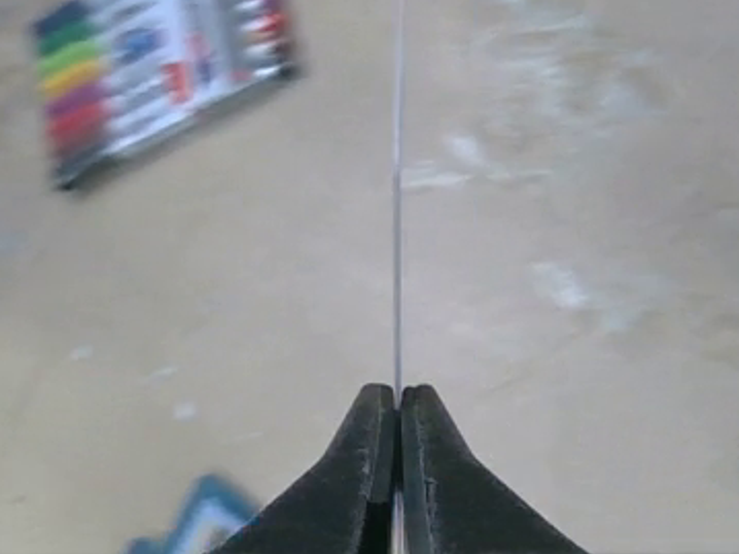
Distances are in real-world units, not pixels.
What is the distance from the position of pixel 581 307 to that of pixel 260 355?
144 millimetres

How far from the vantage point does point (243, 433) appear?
1.293 ft

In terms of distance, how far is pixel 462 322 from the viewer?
35.7 cm

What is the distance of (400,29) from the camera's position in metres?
0.394

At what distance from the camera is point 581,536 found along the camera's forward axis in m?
0.321

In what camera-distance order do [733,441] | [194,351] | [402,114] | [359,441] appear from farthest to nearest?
[194,351]
[402,114]
[733,441]
[359,441]

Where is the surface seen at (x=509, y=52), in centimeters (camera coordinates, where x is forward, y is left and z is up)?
(36.8, -5.8, 9.2)

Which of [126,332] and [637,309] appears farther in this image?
[126,332]

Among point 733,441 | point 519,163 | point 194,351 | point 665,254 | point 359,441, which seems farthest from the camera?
point 194,351

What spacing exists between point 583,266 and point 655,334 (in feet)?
0.124

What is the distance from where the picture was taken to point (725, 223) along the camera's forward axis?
12.48 inches

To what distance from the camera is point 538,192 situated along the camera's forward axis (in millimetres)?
352

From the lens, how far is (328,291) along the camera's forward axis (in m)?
0.387

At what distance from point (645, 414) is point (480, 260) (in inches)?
3.48

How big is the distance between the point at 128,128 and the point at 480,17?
177mm

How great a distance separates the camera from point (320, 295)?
0.389 metres

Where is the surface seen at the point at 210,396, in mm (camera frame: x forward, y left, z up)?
(405, 71, -54)

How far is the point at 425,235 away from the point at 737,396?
0.450ft

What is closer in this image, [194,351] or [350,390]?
[350,390]

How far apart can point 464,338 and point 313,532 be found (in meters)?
0.274

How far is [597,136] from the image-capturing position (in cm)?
34.4

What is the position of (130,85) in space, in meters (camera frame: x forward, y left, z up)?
(0.443, 0.115, 0.093)
